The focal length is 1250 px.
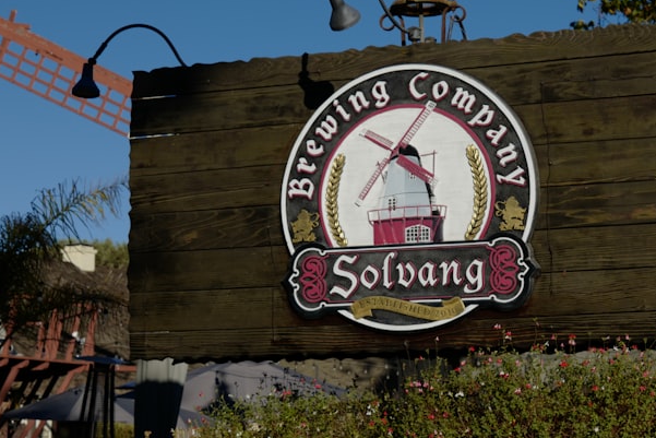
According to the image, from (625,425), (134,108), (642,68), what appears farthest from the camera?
(134,108)

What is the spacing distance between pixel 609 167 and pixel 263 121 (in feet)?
8.77

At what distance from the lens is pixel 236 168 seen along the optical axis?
380 inches

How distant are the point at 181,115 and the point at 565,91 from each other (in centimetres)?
310

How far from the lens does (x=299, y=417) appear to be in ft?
30.2

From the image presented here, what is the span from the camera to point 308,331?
9150 mm

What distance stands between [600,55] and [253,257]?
296 cm

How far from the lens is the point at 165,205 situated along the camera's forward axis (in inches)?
390

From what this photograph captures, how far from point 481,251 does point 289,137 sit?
1.79 metres

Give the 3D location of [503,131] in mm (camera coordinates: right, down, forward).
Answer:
(1242, -618, 8783)

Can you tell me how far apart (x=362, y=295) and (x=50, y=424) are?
30.5m

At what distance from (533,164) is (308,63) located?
1.96 metres

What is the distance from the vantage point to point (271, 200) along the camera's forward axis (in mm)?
9434

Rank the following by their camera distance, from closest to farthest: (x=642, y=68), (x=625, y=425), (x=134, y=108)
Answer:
(x=625, y=425) → (x=642, y=68) → (x=134, y=108)

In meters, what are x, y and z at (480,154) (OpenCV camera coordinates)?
(1.08, -0.45, 8.76)

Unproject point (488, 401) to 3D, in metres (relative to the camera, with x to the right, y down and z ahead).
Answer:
(0.98, 1.11, 7.57)

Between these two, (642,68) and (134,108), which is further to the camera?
(134,108)

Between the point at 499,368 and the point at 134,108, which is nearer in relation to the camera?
the point at 499,368

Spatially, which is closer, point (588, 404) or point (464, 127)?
point (588, 404)

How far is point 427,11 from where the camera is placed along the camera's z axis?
961 centimetres

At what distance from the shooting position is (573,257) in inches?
337

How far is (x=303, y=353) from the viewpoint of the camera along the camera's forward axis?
9209 millimetres

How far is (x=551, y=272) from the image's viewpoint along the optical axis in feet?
28.2
